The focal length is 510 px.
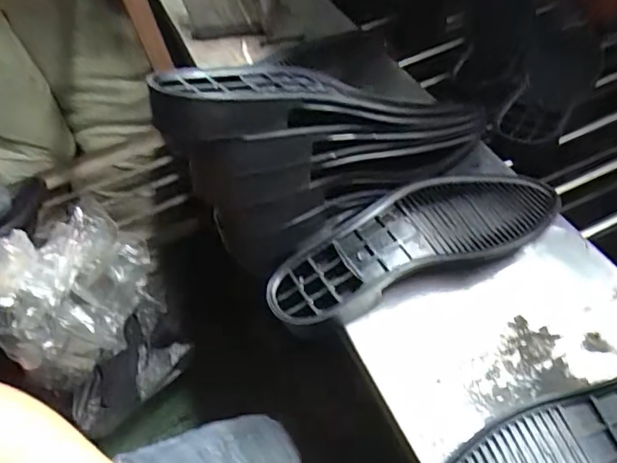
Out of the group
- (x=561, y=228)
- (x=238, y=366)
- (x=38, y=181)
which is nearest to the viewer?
(x=561, y=228)

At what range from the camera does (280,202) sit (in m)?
0.428

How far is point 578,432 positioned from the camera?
0.320 m

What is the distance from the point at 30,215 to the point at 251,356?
53.4 cm

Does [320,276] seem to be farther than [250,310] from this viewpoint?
No

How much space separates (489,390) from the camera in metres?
0.370

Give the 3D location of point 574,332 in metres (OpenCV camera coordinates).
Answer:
(0.213, 0.081, 0.389)

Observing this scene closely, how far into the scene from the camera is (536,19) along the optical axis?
0.823 metres

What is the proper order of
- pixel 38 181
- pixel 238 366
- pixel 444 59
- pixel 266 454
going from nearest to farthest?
pixel 266 454 < pixel 444 59 < pixel 38 181 < pixel 238 366

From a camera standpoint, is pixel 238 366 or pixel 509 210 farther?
pixel 238 366

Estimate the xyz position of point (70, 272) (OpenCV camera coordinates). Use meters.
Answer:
(-0.367, 0.067, 0.825)

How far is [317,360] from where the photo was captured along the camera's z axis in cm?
116.6

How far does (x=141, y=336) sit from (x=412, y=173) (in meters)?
0.955

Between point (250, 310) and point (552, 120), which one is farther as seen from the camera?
point (250, 310)

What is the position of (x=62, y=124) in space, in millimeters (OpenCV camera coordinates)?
(-542, -232, 1215)

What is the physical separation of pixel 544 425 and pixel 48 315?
784mm

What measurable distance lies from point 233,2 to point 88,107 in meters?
0.618

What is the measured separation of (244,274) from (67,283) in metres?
0.327

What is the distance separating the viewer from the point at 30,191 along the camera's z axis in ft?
3.384

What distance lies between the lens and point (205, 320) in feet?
3.759

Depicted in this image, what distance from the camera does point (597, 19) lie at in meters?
0.760

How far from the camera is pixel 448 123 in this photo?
46.2 cm

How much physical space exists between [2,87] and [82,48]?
18.8 centimetres
